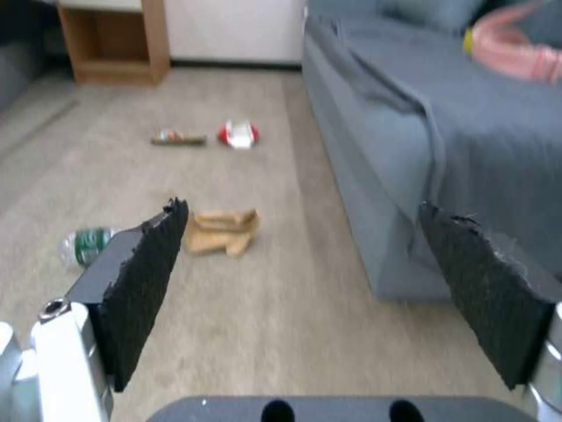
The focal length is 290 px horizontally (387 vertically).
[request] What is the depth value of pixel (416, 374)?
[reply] Somewhere near 49.7 cm.
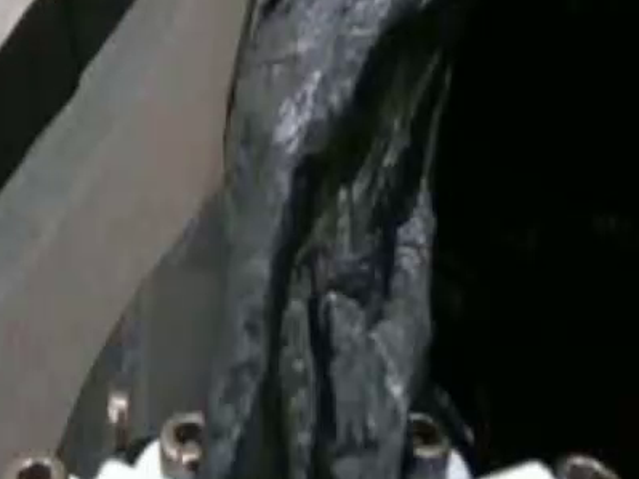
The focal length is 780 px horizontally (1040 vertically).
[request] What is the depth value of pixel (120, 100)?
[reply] Somewhere near 54.4 cm.
